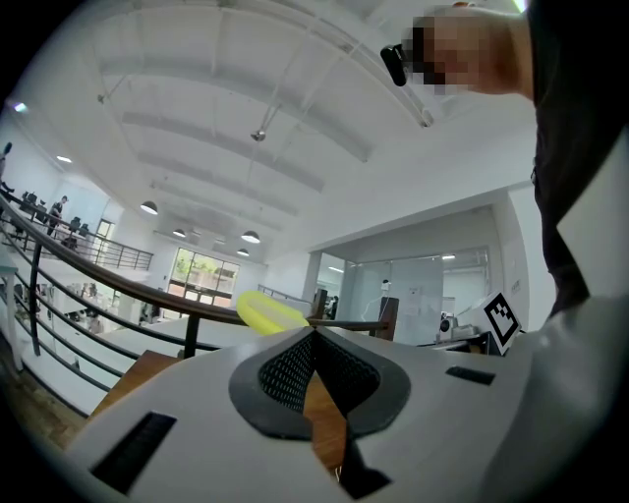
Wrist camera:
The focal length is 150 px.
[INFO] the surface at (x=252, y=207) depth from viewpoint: 483 centimeters.
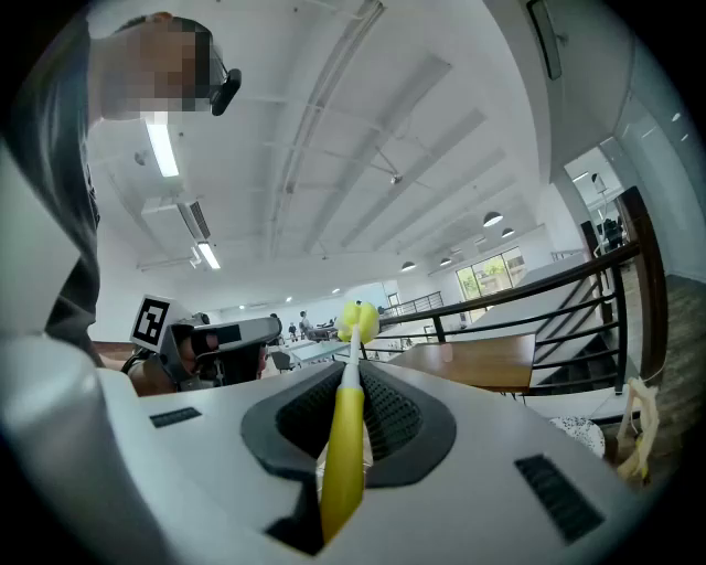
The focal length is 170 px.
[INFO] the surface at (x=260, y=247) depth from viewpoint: 439 centimeters.
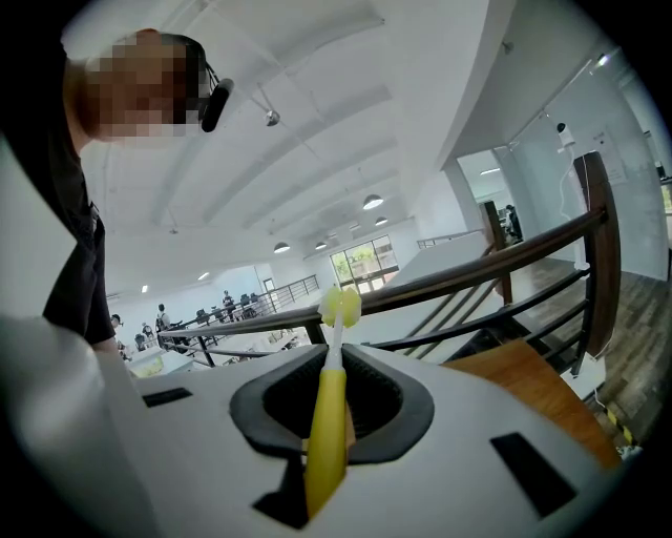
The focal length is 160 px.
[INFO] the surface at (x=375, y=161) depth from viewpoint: 393 centimeters.
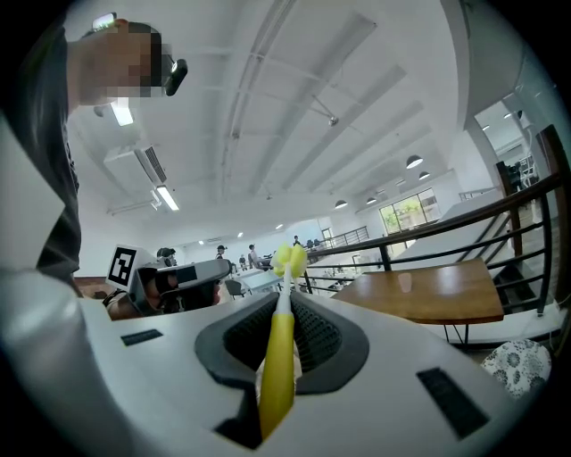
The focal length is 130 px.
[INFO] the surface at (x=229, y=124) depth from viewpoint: 195 centimeters.
